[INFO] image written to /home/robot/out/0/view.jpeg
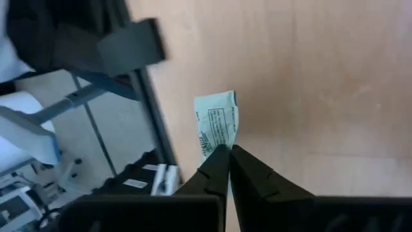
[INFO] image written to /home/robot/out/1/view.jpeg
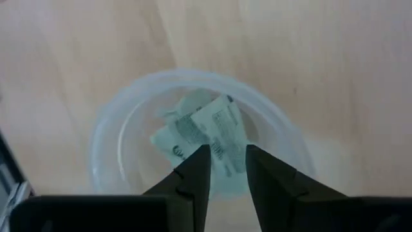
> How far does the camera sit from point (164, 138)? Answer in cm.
13.2
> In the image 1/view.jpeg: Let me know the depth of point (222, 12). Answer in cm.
12.3
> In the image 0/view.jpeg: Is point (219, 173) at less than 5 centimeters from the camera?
No
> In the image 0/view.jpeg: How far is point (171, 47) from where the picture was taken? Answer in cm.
12.8
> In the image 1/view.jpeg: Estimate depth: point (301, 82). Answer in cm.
12.2
